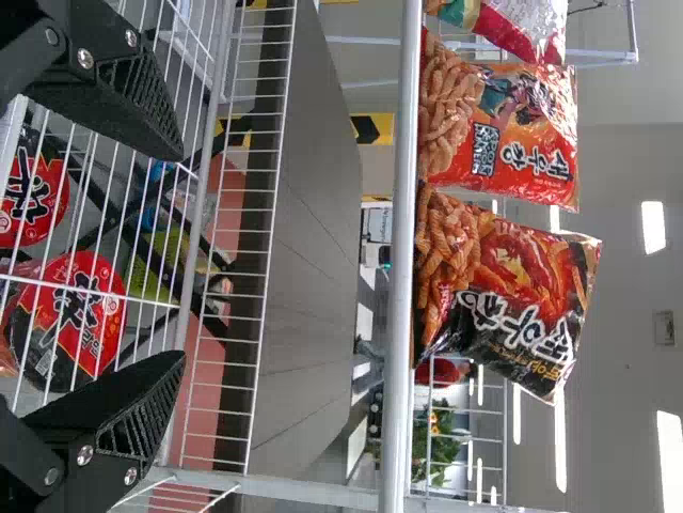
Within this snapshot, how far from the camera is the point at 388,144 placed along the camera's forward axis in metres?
1.719

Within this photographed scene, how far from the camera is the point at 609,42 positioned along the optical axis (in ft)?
5.002

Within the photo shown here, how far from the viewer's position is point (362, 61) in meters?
1.702

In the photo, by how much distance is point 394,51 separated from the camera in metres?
1.683

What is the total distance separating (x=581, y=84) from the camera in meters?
1.501

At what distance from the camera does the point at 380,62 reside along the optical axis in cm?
168.4

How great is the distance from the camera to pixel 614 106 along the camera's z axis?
1459 mm
